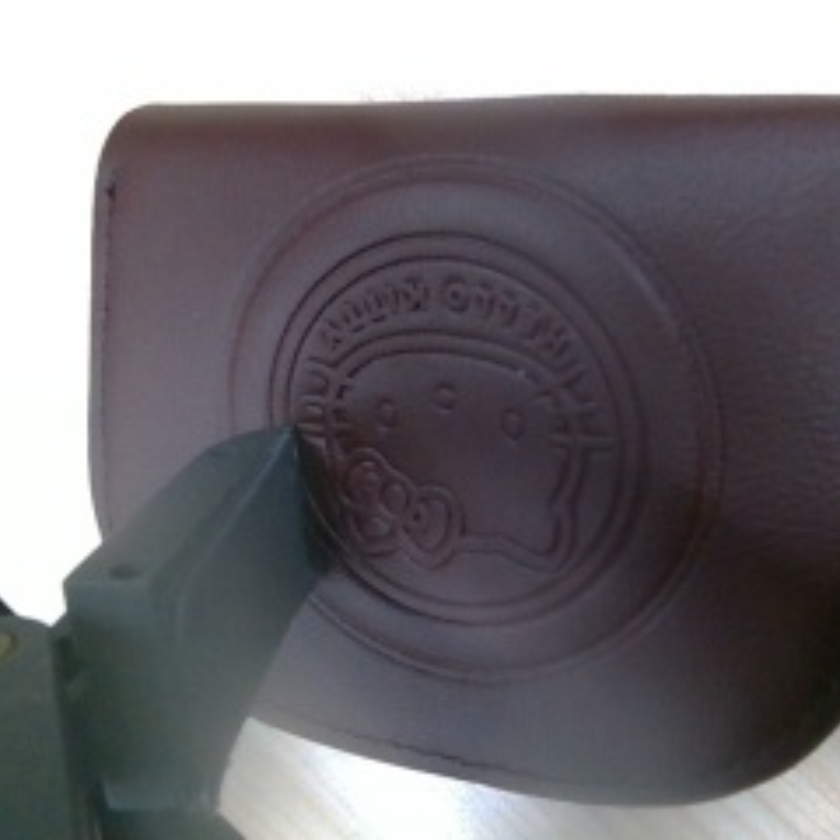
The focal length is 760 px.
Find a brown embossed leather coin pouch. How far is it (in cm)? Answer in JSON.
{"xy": [554, 299], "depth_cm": 8.4}
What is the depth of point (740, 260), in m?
0.079
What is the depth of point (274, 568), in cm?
7.9
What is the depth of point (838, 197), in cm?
7.5
